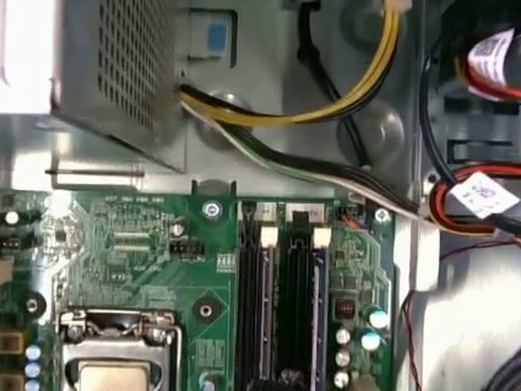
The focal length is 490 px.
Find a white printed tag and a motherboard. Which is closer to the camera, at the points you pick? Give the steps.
White printed tag: at (479, 191), depth ≈ 13.5 cm
Motherboard: at (38, 332), depth ≈ 20.8 cm
Depths: 13.5 < 20.8
Closer to the camera: white printed tag
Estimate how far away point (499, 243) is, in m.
0.219
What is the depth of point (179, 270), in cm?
20.9
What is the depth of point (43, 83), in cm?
6.6
